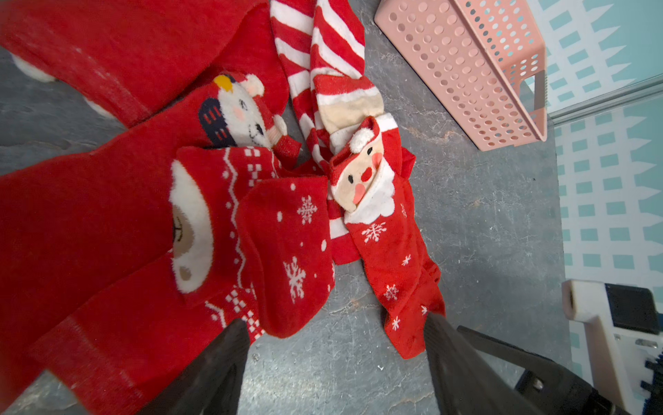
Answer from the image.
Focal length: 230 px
Can you tell me how I should move the hand, sideways, vertically and forward or back, to get to the basket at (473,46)? (in centimetres)
right: 15.6, up: 11.5, forward: 24.3
In the tool frame, what's the up/down move from the current aim to the Santa sock at (281,215)? (in centimetres)
up: 2.2
How far must the arm move sideways so the gripper is aligned with the Santa sock at (281,215)? (in centimetres)
left: 3.0
What depth would a depth sensor at the camera report for the Santa sock at (281,215)? (in centimetres)
13.3
